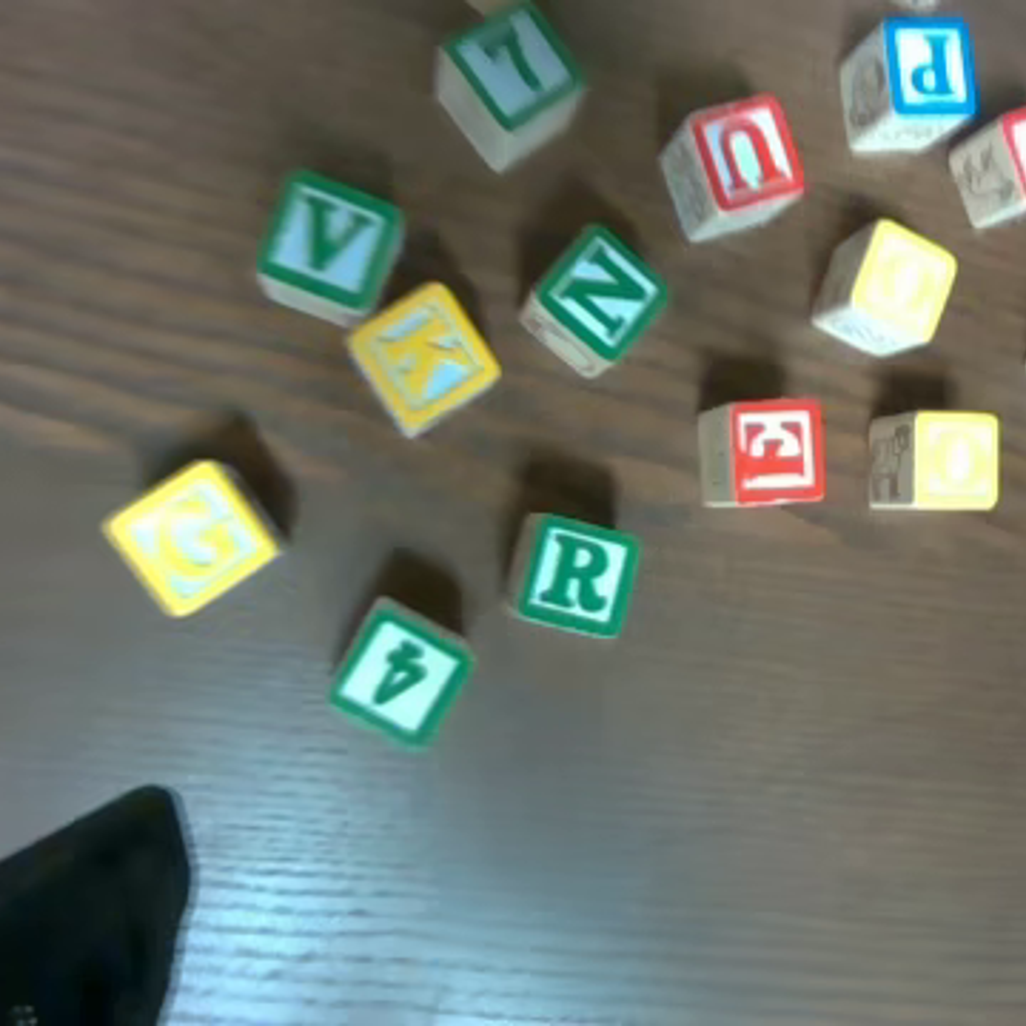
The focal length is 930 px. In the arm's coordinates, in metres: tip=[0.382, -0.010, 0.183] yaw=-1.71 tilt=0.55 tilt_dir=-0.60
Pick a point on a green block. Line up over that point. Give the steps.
Green block: at (408, 659)
Going straight down, the gripper lands at: (464, 657)
Error right in the picture ≈ -0.015 m
Error up in the picture ≈ -0.001 m
Picture right, in the arm's axes = (cos(yaw), sin(yaw)) = (cos(-1.71), sin(-1.71)) = (-0.139, -0.990)
Picture up, in the arm's axes = (-sin(yaw), cos(yaw)) = (0.990, -0.139)
Move = error right × picture right + error up × picture up = -0.015 × (-0.139, -0.990) + (-0.001) × (0.990, -0.139) = (0.001, 0.015) m
New position = tip + move = (0.382, -0.010) + (0.001, 0.015) = (0.383, 0.005) m
Length of the move = √(0.001² + 0.015²) = 0.015 m
Lined up before moving (within 0.02 m)? 0.015 < 0.02, so yes
